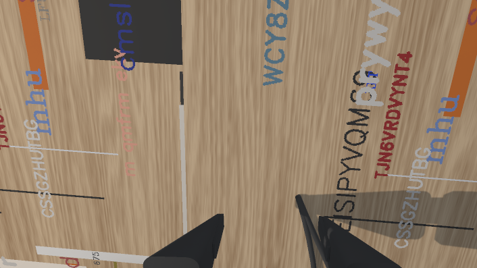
Shift the hand to face pixel (x=54, y=79): how much over and up or down? Tell me briefly.
=> Shift it 16.3 cm to the left and 9.3 cm up.
I'd like the distance from the camera to pixel (x=54, y=79). Tell me briefly.
=> Its depth is about 20.0 cm.
